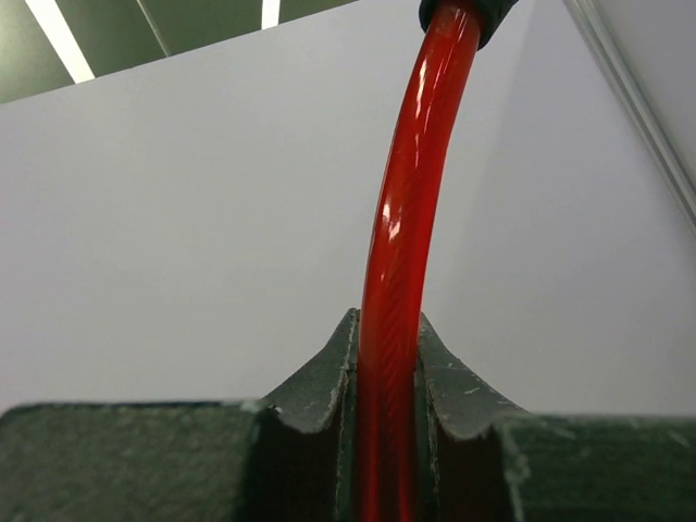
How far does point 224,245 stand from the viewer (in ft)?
1.952

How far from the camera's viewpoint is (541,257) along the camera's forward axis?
0.684 metres

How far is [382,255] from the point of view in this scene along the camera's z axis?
3.72 inches

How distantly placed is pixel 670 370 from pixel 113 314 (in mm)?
790

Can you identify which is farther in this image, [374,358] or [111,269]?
[111,269]

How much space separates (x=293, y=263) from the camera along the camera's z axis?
0.608 metres

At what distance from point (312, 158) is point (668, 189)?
59.8 cm

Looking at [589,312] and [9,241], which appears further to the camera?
[589,312]

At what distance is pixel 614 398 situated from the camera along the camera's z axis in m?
0.665

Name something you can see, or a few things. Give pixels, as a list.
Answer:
- red cable (398, 218)

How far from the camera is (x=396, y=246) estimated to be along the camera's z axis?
0.308 feet

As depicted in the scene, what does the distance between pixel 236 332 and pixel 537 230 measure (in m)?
0.456

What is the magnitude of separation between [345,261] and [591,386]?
407mm

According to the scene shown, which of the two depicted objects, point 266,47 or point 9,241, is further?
point 266,47

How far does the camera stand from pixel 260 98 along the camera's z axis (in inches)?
25.00

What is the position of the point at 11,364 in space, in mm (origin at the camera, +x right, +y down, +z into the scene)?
(-363, 113, 536)

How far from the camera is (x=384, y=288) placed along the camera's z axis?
0.095 meters

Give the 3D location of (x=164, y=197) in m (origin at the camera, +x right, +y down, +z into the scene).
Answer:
(-0.222, -0.078, 0.592)
